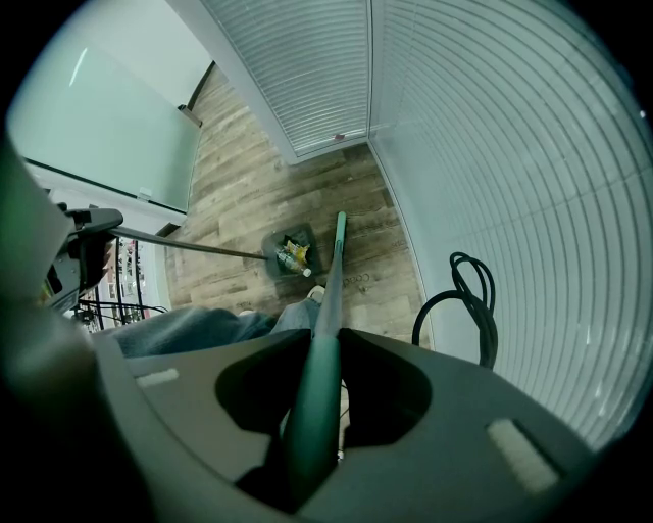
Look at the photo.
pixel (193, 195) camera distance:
38 inches
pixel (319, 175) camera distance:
31 inches
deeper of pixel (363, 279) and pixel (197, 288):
Pixel (197, 288)
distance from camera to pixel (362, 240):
28 inches
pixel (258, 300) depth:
31 inches
